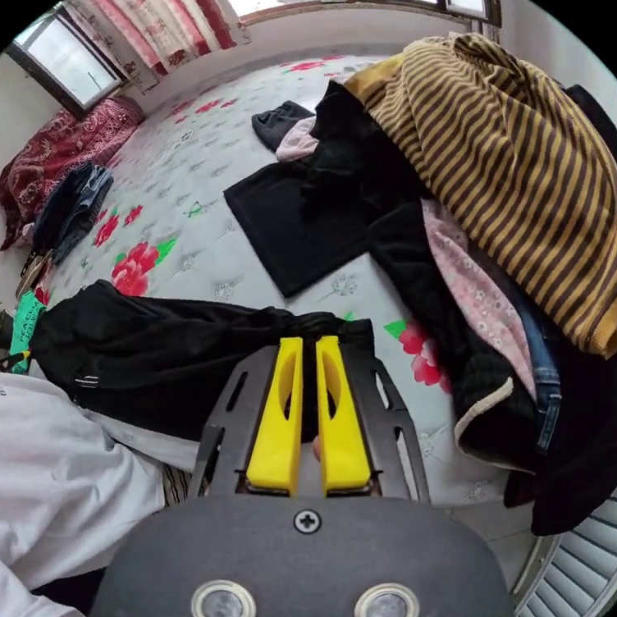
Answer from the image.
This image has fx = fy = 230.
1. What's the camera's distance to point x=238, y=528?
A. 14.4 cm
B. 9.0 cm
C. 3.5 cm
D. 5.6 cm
C. 3.5 cm
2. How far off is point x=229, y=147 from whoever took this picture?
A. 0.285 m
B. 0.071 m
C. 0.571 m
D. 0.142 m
C. 0.571 m
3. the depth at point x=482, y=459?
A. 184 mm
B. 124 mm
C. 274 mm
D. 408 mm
A. 184 mm
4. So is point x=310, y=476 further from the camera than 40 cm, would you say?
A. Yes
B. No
B. No
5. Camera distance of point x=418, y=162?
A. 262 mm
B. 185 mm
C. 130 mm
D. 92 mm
A. 262 mm
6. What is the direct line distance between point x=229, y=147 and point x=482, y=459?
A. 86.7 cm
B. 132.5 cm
A. 86.7 cm
